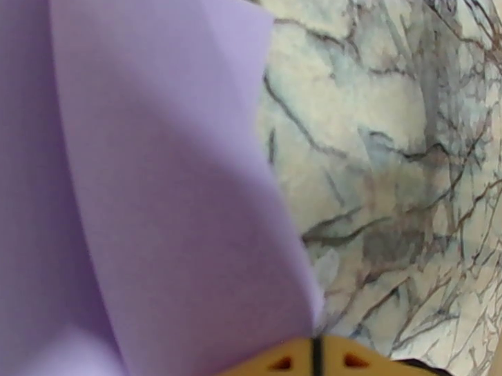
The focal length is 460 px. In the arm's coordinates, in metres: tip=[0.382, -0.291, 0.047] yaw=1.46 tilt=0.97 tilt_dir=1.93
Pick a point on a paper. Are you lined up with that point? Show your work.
Paper: pixel (51, 345)
Where the gripper would land if it went straight down: (180, 293)
Gap right in the image ~ -0.041 m
Gap up in the image ~ -0.001 m
Image right, in the arm's axes = (cos(yaw), sin(yaw)) = (cos(1.46), sin(1.46)) = (0.111, 0.994)
Image up, in the arm's axes = (-sin(yaw), cos(yaw)) = (-0.994, 0.111)
Move = gap right * image right + gap up * image up = -0.041 * (0.111, 0.994) + (-0.001) * (-0.994, 0.111) = (-0.004, -0.041) m
New position = tip + move = (0.382, -0.291) + (-0.004, -0.041) = (0.378, -0.332) m
Length of the move = sqrt((-0.004)**2 + (-0.041)**2) = 0.041 m
Lined up (within 0.02 m)? 0.041 >= 0.02, so no
